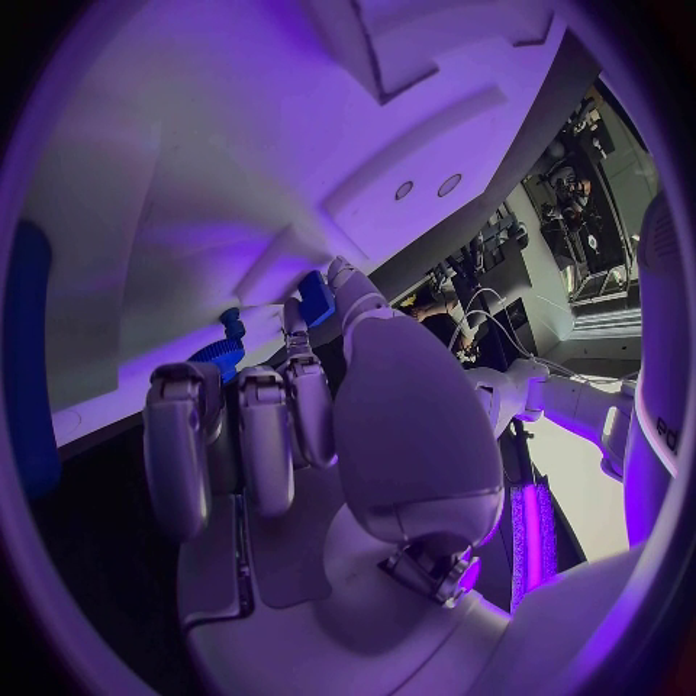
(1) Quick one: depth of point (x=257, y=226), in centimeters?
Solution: 7.3 cm
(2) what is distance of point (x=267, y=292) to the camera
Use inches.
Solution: 4.4 in
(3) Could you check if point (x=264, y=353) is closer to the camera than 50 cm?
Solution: yep
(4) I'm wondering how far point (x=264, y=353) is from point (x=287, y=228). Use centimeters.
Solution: 21.4 cm
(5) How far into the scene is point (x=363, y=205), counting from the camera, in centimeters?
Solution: 8.9 cm
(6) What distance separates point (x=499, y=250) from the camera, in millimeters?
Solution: 1042 mm
